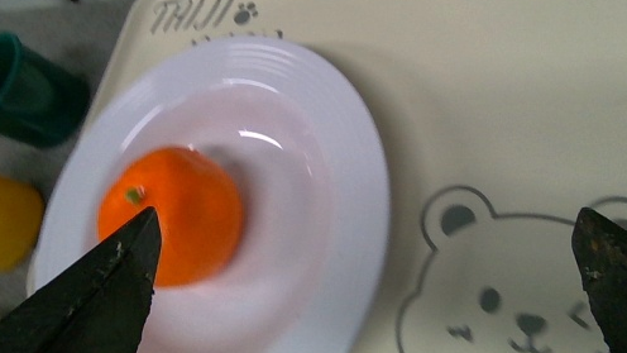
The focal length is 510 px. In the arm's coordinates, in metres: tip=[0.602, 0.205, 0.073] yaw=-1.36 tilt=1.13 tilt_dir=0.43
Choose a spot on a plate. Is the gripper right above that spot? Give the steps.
Plate: pixel (258, 333)
Where the gripper would land: (478, 331)
Error right in the image: about -0.109 m
Error up in the image: about 0.004 m
Image right, in the arm's axes = (cos(yaw), sin(yaw)) = (cos(-1.36), sin(-1.36)) = (0.209, -0.978)
Image up, in the arm's axes = (-sin(yaw), cos(yaw)) = (0.978, 0.209)
Move = error right * image right + error up * image up = -0.109 * (0.209, -0.978) + 0.004 * (0.978, 0.209) = (-0.019, 0.107) m
Goal = tip + move = (0.602, 0.205) + (-0.019, 0.107) = (0.583, 0.312) m
Distance to move = sqrt((-0.019)^2 + 0.107^2) = 0.109 m
Lined up (within 0.02 m)? 0.109 >= 0.02, so no
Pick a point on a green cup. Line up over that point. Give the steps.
Green cup: pixel (8, 90)
Where the gripper would land: (478, 331)
Error right in the image: about -0.290 m
Error up in the image: about 0.164 m
Image right, in the arm's axes = (cos(yaw), sin(yaw)) = (cos(-1.36), sin(-1.36)) = (0.209, -0.978)
Image up, in the arm's axes = (-sin(yaw), cos(yaw)) = (0.978, 0.209)
Move = error right * image right + error up * image up = -0.290 * (0.209, -0.978) + 0.164 * (0.978, 0.209) = (0.100, 0.318) m
Goal = tip + move = (0.602, 0.205) + (0.100, 0.318) = (0.702, 0.523) m
Distance to move = sqrt(0.100^2 + 0.318^2) = 0.333 m
Lined up before moving (within 0.02 m)? 0.333 >= 0.02, so no
